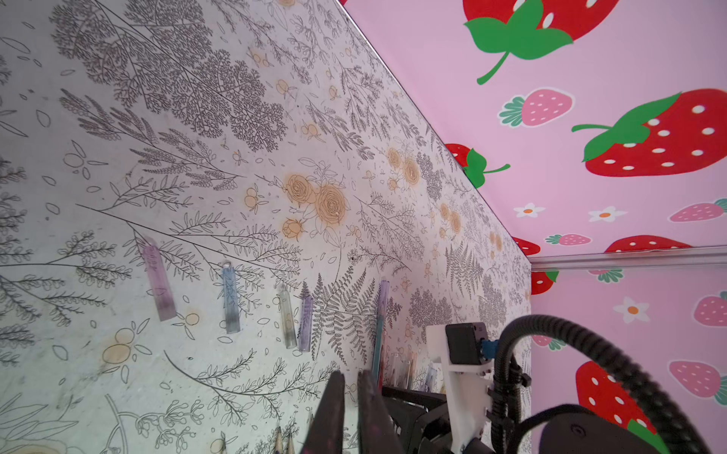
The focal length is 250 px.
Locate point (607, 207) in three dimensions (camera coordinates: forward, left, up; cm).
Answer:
(54.8, -54.6, 5.7)

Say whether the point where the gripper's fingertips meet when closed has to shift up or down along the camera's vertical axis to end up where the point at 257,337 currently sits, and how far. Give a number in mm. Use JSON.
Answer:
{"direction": "down", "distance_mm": 30}

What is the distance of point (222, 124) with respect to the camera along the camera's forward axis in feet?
0.706

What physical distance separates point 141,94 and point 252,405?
233 millimetres

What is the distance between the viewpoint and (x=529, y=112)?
42.0 centimetres

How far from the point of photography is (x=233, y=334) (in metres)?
0.202

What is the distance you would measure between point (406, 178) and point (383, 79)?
0.465 ft

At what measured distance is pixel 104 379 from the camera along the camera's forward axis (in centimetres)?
15.2

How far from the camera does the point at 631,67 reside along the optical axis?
33.9cm

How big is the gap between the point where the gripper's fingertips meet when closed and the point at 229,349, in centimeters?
14.5

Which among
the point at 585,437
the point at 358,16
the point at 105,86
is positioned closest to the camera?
the point at 585,437

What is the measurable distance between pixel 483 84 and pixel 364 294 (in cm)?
36.1

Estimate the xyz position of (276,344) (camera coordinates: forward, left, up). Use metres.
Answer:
(0.224, 0.069, -0.089)

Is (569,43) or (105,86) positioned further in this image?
(569,43)

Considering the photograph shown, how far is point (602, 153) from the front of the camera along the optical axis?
0.448 m

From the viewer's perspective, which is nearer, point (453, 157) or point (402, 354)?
point (402, 354)

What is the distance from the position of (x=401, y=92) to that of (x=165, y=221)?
14.54 inches

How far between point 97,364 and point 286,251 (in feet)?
0.454

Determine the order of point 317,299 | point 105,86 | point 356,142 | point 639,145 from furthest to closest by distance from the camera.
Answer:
point 639,145 > point 356,142 > point 317,299 > point 105,86

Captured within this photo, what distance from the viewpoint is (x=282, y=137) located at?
0.826 ft

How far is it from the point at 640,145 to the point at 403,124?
15.64 inches

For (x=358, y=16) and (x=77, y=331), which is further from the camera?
(x=358, y=16)

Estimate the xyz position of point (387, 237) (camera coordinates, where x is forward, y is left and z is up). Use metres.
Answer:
(0.339, -0.044, -0.002)

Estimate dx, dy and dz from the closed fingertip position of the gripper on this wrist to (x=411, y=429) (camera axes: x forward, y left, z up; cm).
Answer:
(9.7, -4.3, -8.7)

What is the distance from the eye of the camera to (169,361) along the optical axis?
0.173 m

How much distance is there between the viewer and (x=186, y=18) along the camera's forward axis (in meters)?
0.205

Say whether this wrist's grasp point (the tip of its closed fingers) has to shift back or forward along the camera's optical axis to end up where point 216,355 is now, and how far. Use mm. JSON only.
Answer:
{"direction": "forward", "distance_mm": 97}
